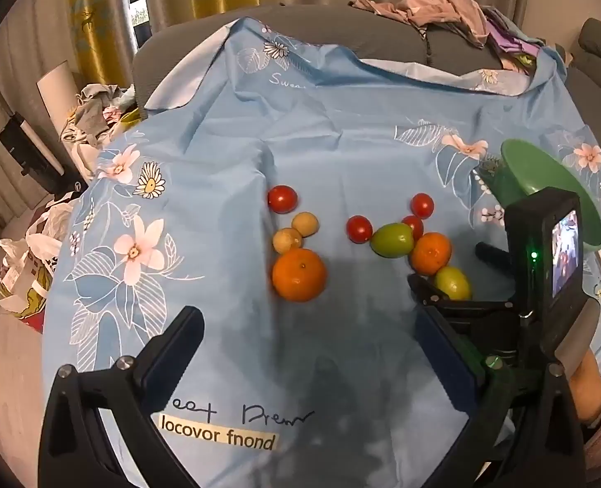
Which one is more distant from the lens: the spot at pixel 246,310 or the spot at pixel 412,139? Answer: The spot at pixel 412,139.
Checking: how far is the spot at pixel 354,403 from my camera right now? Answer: 15.6 centimetres.
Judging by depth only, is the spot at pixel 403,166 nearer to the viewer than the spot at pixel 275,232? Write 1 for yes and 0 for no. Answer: 0
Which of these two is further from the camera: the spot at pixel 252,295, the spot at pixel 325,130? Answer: The spot at pixel 325,130.
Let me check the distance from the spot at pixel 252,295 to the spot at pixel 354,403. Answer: 11.8 centimetres.
